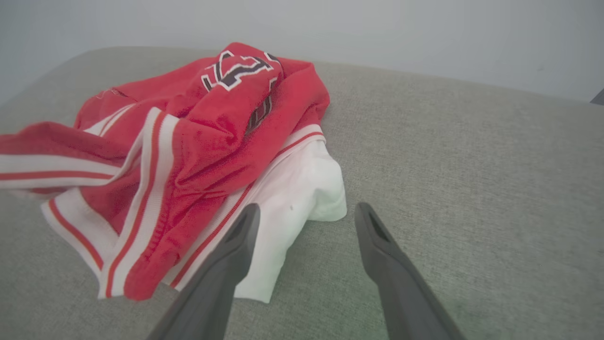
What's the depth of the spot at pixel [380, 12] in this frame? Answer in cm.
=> That's 37.5cm.
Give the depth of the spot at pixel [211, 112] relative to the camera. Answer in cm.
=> It's about 14.1cm away.
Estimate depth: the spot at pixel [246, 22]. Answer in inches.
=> 18.1in from the camera.
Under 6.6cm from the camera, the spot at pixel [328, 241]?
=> No
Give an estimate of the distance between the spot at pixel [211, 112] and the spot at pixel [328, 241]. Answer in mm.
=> About 114mm.
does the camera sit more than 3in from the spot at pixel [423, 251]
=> Yes
